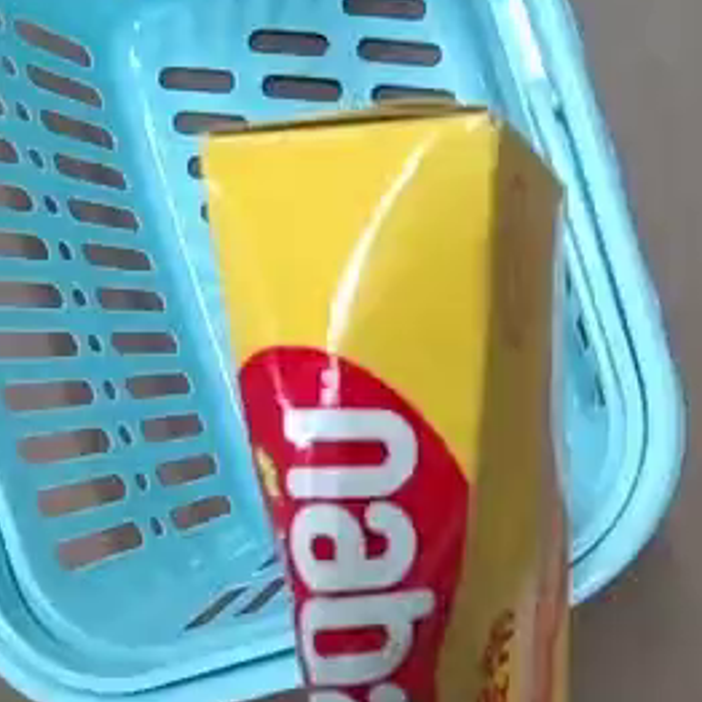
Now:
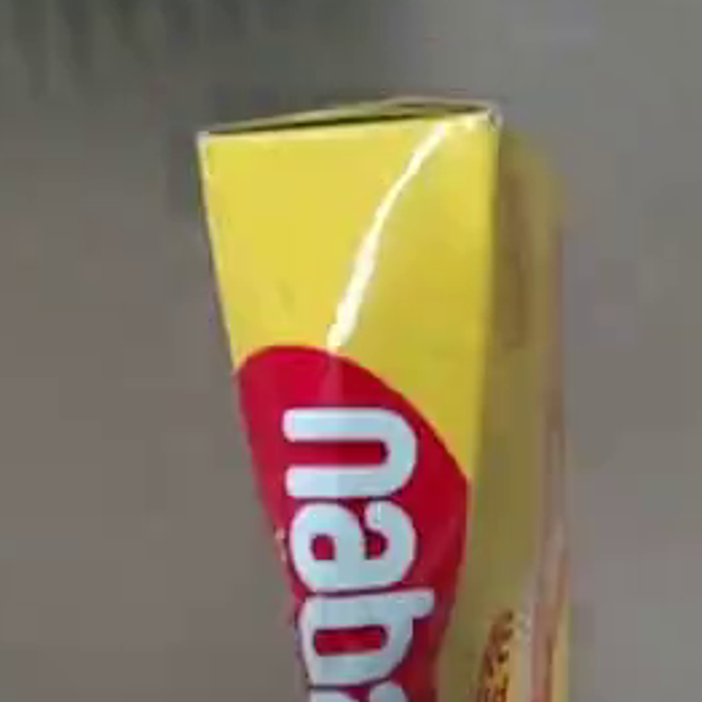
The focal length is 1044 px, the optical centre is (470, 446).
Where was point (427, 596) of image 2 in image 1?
moved
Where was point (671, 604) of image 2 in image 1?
out of view
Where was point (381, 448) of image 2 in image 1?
moved
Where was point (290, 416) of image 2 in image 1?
moved
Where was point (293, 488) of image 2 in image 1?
moved
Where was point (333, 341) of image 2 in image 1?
moved
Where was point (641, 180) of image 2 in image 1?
out of view
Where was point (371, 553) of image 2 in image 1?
moved
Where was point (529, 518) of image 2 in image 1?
moved
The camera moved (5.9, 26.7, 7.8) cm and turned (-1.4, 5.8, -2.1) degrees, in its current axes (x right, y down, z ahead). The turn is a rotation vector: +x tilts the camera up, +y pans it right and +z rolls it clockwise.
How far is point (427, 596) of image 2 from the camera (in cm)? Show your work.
In image 1: it moved, so can't triangulate
Estimated depth ≈ 11.5 cm
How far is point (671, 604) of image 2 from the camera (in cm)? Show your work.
In image 1: out of view, so can't triangulate
Estimated depth ≈ 41.9 cm
